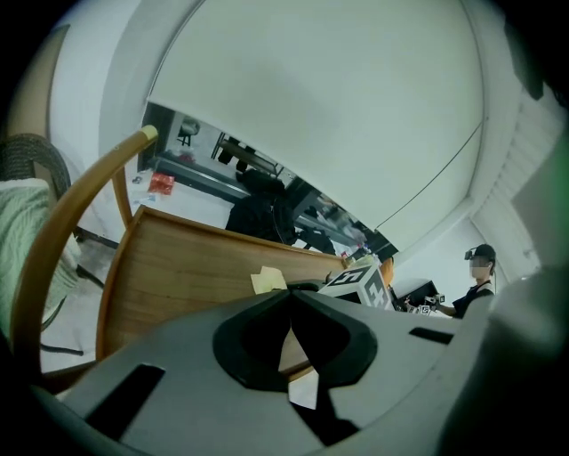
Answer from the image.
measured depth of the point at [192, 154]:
77.1 cm.
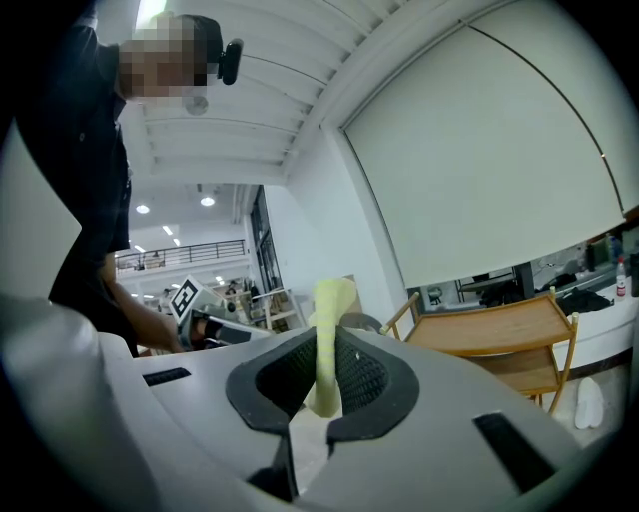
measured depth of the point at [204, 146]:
137.3 cm.
